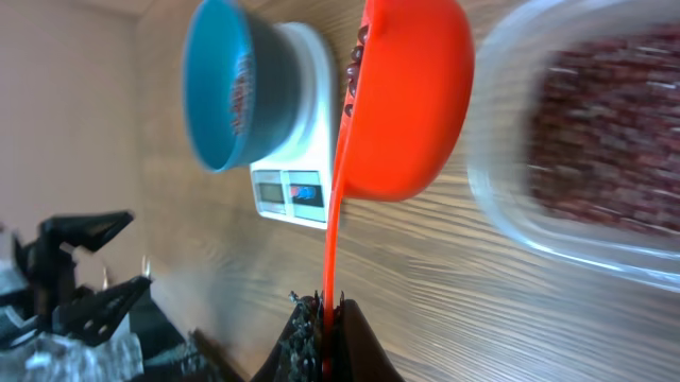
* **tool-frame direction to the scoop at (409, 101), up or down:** Up
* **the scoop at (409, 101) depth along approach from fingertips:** 2 centimetres
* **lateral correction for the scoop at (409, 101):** Right
